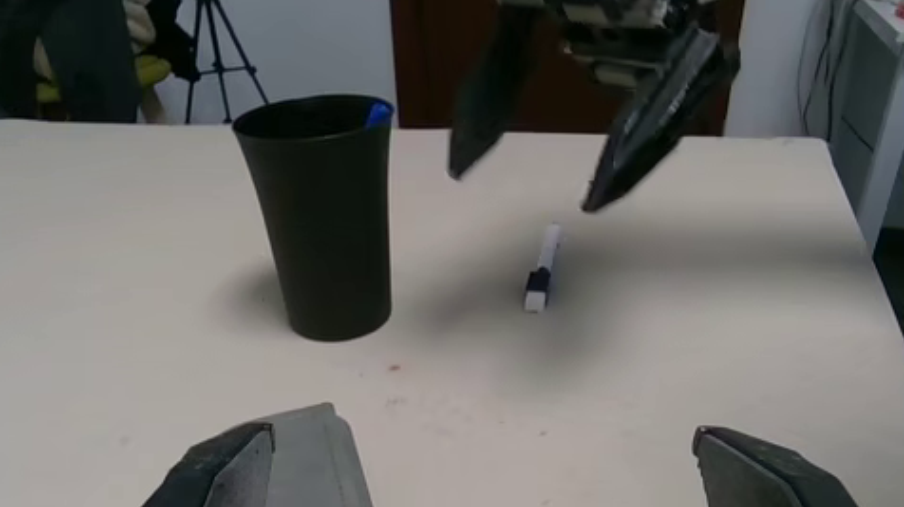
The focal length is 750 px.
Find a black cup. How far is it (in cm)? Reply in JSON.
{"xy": [318, 152], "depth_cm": 34.0}
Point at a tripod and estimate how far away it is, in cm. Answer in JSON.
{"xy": [207, 0], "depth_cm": 211.8}
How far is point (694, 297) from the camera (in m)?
0.420
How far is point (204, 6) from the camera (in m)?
2.134
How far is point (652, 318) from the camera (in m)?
0.404
